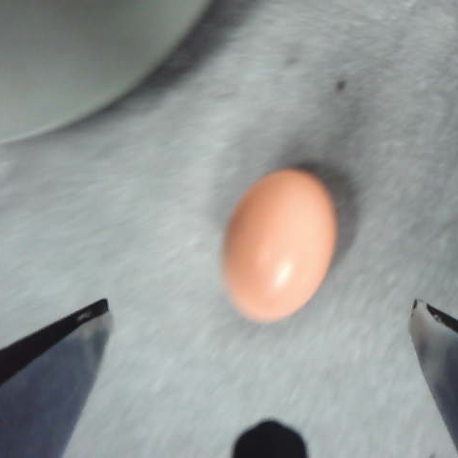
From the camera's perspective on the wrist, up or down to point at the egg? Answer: Up.
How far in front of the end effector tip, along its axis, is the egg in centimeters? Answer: Around 3.2 cm.
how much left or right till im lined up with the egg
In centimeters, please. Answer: 0.6 cm right.
